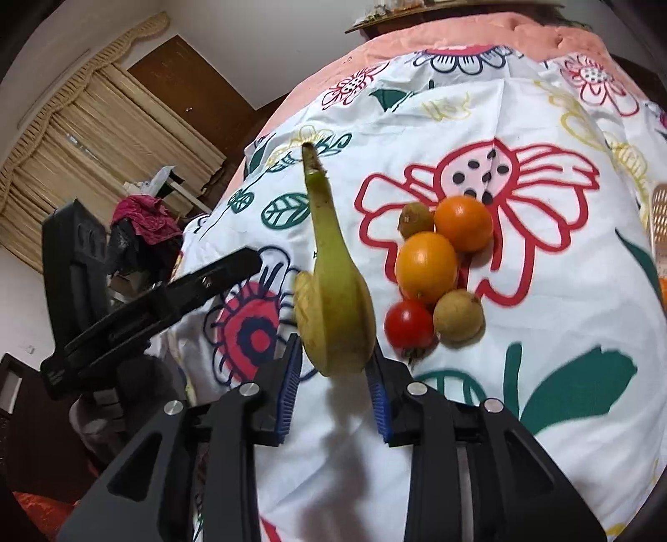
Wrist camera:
[request] Find the distance between the point at 453,251 and the camera. Reply in plain English.
[reply] Looks like 136 mm.
[request] i need the depth for the point at 262,231
Reply in plain English.
[reply] About 227 mm.
[request] From where the camera sits, does the point at 334,360 lie nearer than the point at 256,94?
[reply] Yes.
[request] What's the range from the camera to the point at 248,485? Reply in plain English.
[reply] About 42 mm.
[request] Find which of the point at 131,324 and the point at 336,401 lies farther from the camera. Reply in plain English.
[reply] Farther: the point at 336,401
